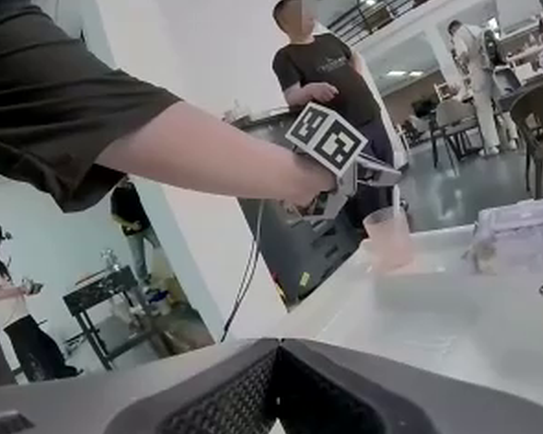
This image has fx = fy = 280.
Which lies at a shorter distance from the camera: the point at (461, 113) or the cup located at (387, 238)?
the cup located at (387, 238)

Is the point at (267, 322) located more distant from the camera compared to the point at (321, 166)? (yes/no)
yes

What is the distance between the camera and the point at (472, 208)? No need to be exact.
175 cm

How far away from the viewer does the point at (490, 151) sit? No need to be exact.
265 cm

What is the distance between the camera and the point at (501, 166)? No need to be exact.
221 cm

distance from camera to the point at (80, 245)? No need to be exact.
354 cm

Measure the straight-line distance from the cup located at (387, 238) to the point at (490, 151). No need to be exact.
327 cm

